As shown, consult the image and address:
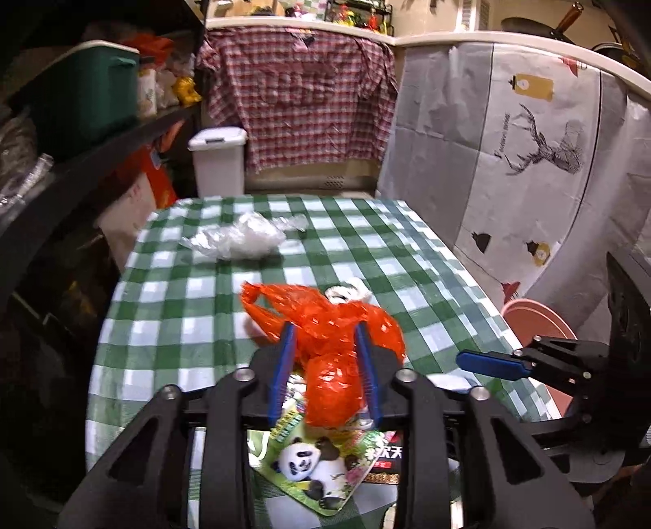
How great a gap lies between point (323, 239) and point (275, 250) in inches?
2.87

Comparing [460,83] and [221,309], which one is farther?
[460,83]

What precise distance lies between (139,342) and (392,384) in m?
0.233

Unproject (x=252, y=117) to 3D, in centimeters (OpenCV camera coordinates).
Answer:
(-28.8, -57.9, 83.3)

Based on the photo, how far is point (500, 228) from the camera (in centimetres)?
52.5

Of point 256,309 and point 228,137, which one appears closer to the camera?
point 256,309

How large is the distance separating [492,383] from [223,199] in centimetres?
47.4

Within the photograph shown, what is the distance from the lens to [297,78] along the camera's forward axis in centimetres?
78.4

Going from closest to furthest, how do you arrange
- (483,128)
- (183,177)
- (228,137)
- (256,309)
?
(256,309)
(483,128)
(228,137)
(183,177)

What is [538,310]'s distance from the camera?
34.3 centimetres

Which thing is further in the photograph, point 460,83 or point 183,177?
point 183,177

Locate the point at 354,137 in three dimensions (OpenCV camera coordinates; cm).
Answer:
(12.8, -58.3, 103.9)

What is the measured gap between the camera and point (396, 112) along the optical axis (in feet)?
2.955

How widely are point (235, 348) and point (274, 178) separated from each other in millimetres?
1018

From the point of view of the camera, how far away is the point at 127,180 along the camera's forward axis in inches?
15.26

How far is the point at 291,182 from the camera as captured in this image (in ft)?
3.741

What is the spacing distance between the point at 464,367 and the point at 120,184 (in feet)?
2.007

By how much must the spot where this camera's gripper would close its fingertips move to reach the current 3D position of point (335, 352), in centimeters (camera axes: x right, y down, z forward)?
(0.6, 2.0, 1.9)

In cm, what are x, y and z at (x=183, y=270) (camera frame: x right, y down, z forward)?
(-17.1, 0.7, 26.6)

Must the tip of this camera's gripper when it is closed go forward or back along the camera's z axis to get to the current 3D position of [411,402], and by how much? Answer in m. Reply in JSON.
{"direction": "back", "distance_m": 0.065}

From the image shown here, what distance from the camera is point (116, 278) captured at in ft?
1.193

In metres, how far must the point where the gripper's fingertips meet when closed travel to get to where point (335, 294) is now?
0.123

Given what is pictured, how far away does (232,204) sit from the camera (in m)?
0.399

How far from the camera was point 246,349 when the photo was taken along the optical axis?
0.205m

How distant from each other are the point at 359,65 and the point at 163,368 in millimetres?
1146

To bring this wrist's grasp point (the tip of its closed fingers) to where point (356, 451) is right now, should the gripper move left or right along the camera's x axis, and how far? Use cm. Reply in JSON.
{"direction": "right", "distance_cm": 1.9}

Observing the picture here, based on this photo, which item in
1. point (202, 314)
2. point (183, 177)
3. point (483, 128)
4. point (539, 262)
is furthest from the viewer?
point (183, 177)
